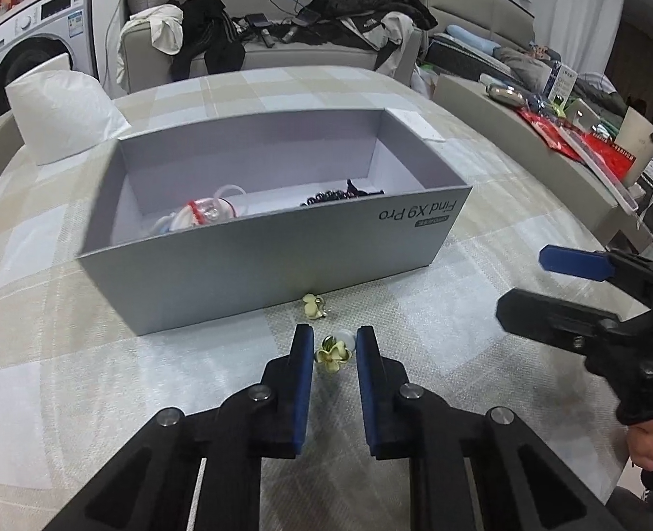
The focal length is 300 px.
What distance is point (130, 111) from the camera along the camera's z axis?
300 millimetres

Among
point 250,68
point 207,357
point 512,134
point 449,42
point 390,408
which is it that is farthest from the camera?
point 449,42

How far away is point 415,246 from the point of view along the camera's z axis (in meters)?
0.159

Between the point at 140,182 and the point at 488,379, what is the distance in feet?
0.787

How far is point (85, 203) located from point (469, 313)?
0.986 ft

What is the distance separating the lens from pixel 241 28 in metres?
0.968

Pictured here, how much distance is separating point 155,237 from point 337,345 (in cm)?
9.0

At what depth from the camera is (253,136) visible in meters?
0.172

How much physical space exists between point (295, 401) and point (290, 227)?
6.4 centimetres

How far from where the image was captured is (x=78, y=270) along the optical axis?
5.78 inches

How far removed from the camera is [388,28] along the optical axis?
1.020 meters

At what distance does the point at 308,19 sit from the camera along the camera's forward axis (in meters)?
0.977

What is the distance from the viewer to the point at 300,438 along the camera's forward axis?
0.225ft

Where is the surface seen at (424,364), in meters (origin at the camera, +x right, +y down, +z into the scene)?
(0.050, 0.051, 0.141)

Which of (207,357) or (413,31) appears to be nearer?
(207,357)

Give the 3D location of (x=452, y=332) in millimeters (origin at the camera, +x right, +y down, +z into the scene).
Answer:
(71, 38, 155)

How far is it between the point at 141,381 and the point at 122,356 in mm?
19

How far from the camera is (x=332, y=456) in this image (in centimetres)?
10.9

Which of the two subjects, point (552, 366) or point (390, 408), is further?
point (552, 366)

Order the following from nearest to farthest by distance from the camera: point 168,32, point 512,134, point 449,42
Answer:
point 512,134 < point 168,32 < point 449,42

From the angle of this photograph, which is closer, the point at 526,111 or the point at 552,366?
the point at 552,366

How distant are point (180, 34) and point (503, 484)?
4.124 feet

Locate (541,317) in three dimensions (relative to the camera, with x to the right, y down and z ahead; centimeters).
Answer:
(7.9, 1.9, 8.8)
